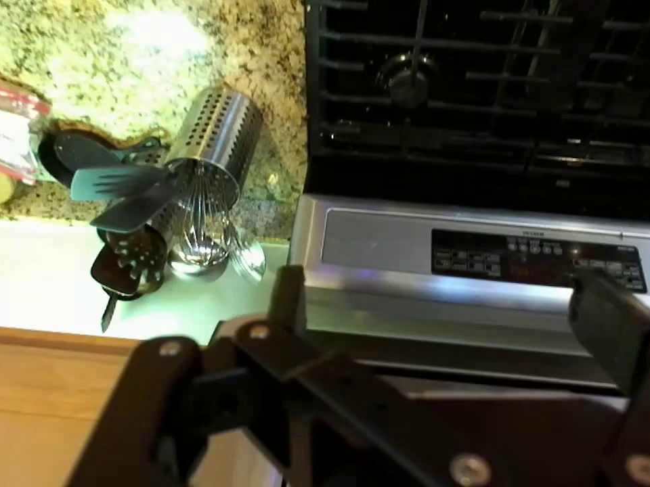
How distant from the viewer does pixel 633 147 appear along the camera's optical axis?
0.784 metres

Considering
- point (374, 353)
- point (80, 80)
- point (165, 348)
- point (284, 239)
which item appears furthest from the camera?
point (284, 239)

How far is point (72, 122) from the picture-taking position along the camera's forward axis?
90.8 centimetres

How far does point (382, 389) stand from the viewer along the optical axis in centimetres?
8.9

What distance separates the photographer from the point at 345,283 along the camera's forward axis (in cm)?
73.3

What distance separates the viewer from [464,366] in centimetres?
36.8

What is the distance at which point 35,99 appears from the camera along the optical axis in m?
0.865

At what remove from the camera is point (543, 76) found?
0.690m

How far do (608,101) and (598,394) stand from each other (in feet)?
1.722

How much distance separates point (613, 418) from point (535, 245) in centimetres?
72.7

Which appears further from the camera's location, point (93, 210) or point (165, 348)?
point (93, 210)

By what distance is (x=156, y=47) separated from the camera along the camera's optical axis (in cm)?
77.4

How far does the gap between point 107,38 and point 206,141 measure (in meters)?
0.225

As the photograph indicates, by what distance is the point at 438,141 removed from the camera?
32.12 inches

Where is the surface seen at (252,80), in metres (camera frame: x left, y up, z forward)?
(0.114, 0.260, 0.800)

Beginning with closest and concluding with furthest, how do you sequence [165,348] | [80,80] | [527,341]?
1. [165,348]
2. [527,341]
3. [80,80]

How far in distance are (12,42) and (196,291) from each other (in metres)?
0.478

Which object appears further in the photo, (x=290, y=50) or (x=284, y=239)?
(x=284, y=239)

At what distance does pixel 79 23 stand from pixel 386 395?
2.780 ft

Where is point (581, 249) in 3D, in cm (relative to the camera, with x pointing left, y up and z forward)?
(-39.9, -1.0, 75.5)

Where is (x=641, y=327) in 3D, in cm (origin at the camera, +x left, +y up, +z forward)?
(-8.0, -2.1, 12.3)

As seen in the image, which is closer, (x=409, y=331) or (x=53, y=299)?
(x=409, y=331)

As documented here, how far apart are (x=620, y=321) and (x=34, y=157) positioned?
0.978 metres
